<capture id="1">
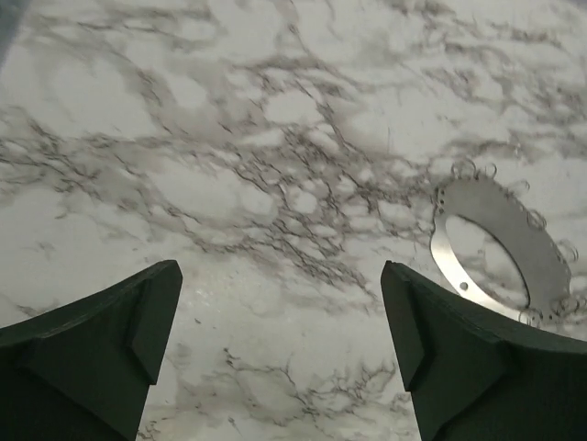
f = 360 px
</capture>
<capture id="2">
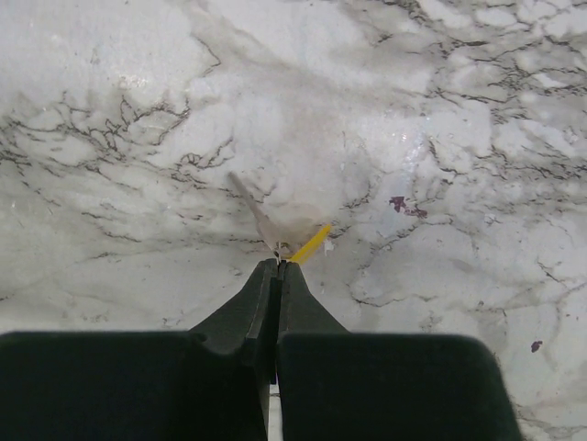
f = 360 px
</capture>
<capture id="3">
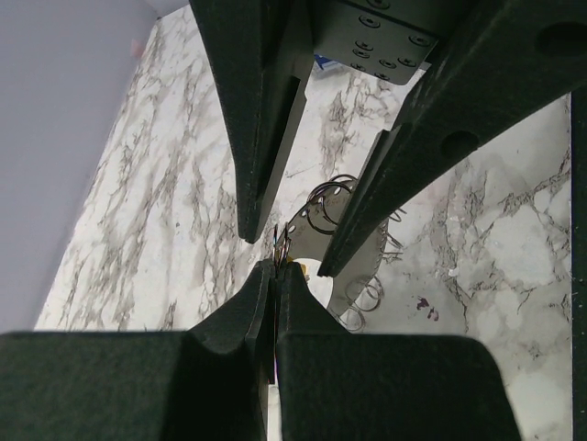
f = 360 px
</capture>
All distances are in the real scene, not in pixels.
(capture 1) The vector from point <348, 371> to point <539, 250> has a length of 23.6 cm.
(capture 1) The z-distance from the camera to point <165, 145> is 32.7 cm.
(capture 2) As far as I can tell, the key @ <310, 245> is 19.3 cm from the camera.
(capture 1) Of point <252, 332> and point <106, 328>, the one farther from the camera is point <252, 332>.
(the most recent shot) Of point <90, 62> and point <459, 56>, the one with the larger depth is point <90, 62>.
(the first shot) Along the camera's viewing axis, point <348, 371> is 30.7 cm out.
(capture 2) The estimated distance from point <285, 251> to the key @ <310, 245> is 1.4 cm.
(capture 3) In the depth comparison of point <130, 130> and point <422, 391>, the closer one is point <422, 391>.
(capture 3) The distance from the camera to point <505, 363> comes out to 23.6 cm.
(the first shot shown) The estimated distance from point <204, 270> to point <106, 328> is 21.6 cm.
